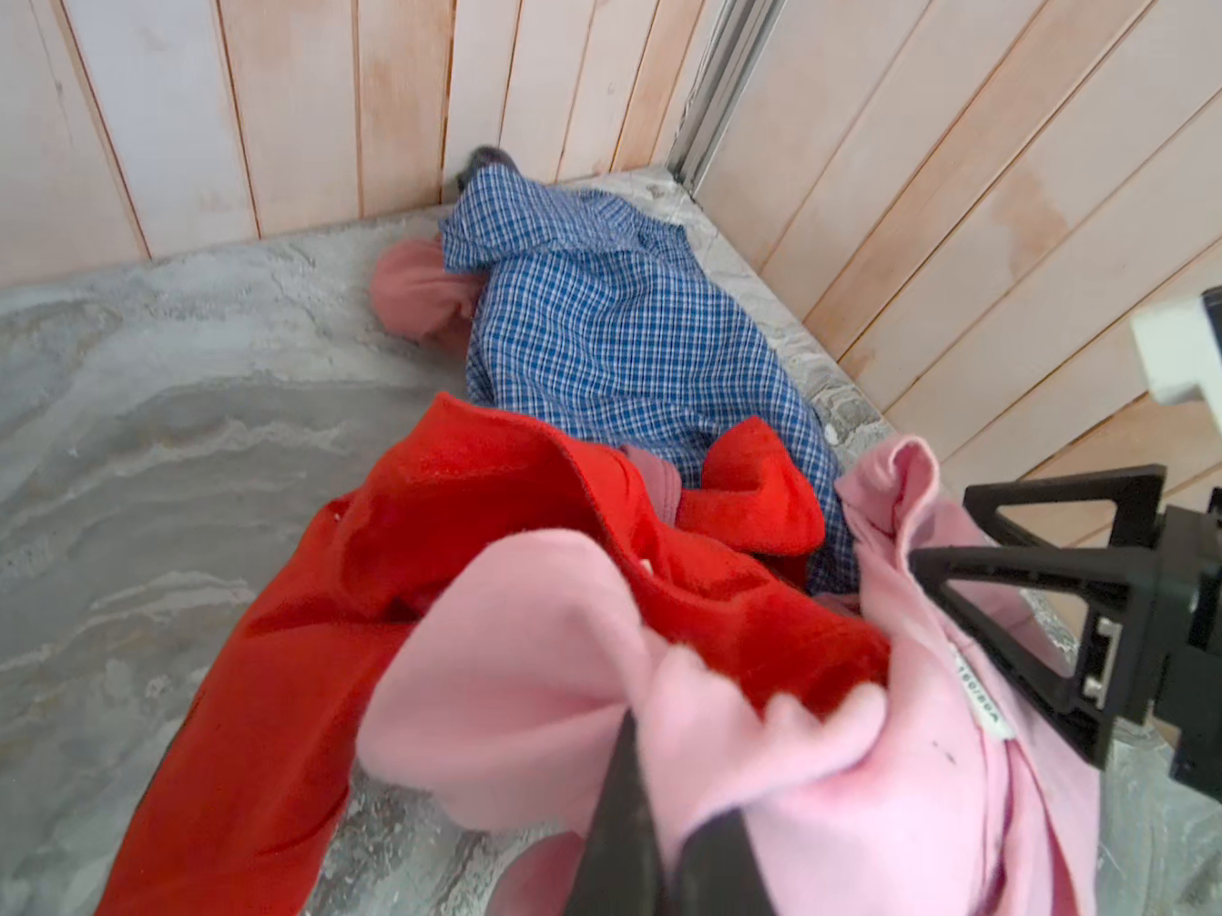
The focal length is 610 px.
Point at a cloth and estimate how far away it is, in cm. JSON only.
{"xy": [612, 344], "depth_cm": 33.8}
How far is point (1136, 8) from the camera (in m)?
0.40
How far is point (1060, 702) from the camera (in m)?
0.21
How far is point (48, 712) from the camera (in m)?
0.25
